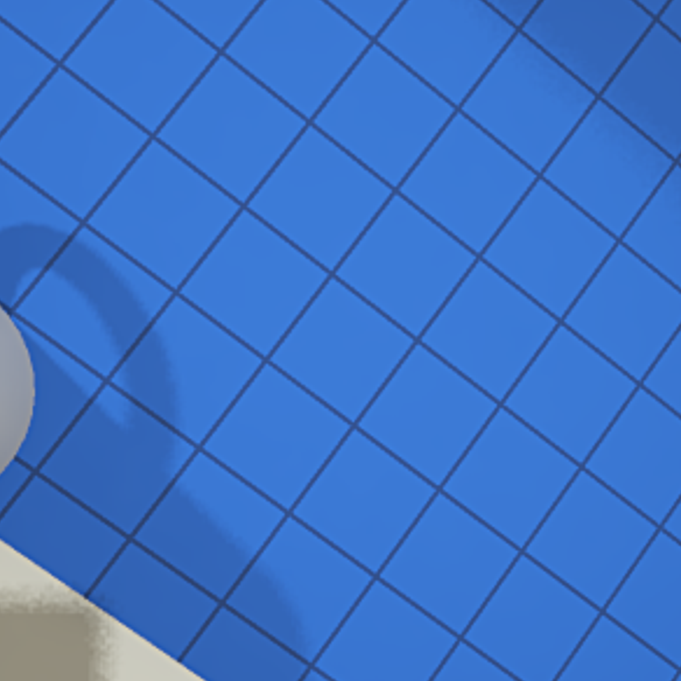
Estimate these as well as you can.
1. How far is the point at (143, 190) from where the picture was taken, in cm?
25.3 centimeters
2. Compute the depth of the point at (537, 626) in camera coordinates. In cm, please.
24.8 centimeters
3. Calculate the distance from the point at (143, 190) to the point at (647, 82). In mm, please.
150 millimeters
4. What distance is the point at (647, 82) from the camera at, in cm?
26.9 centimeters
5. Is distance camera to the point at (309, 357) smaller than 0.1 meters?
No
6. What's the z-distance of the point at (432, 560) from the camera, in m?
0.247 meters
